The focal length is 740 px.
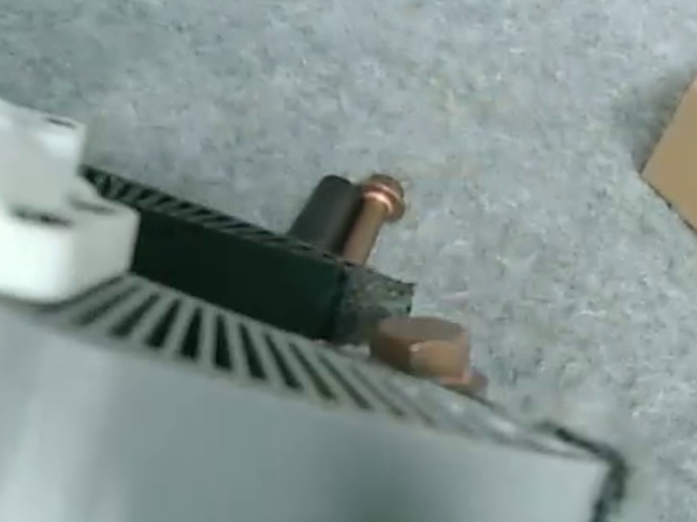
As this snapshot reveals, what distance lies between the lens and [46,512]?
2.53 inches

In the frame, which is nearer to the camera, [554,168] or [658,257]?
[658,257]

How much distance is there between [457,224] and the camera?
0.29 m

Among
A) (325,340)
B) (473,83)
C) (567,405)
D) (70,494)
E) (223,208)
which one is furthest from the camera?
(473,83)

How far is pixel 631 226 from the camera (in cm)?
29.6

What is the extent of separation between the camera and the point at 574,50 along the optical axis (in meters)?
0.37

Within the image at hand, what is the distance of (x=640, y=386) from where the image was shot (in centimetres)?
24.8

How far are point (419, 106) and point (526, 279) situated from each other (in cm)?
10.0

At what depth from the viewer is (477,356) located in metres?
0.25

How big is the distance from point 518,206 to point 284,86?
0.372 ft

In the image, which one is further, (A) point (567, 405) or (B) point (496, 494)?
(A) point (567, 405)

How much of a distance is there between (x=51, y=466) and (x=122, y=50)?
29.8 centimetres

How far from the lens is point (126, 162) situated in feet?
0.96

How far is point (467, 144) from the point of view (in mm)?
318

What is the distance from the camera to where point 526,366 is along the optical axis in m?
0.25

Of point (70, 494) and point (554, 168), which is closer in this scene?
point (70, 494)

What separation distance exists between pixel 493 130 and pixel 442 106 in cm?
2.6

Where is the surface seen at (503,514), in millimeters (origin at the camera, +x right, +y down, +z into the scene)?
(17, 27, 78)

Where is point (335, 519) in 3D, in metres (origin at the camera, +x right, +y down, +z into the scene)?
(-0.001, 0.025, 0.070)

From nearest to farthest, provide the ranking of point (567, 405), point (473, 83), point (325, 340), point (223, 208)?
point (325, 340) → point (567, 405) → point (223, 208) → point (473, 83)

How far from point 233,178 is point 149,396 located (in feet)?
0.77

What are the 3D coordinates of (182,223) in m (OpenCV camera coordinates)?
(-0.029, -0.007, 0.138)

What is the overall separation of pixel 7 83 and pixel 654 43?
0.30 meters
